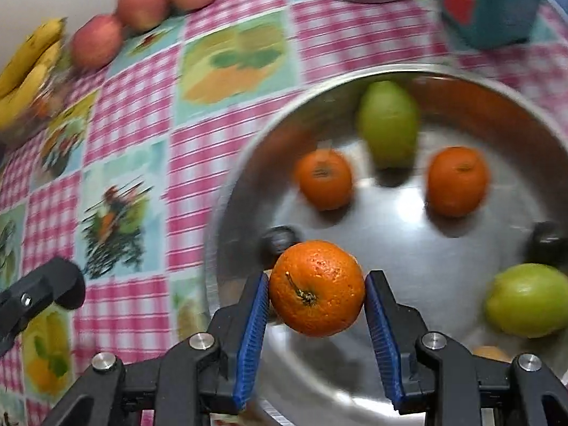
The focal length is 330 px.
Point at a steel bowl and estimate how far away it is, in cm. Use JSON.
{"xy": [319, 391], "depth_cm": 16.2}
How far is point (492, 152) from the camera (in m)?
0.189
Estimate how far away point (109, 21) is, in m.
0.323
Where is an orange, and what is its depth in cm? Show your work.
Location: (316, 287)
Endpoints: (274, 267), (360, 310)
Size in pixels = √((360 − 274)² + (310 − 267)²) = 96 px
Real size ≈ 3.3 cm
Depth = focal length × real size ÷ size in pixels = 330 × 3.3 ÷ 96 = 11.3 cm
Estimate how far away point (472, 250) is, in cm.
17.6
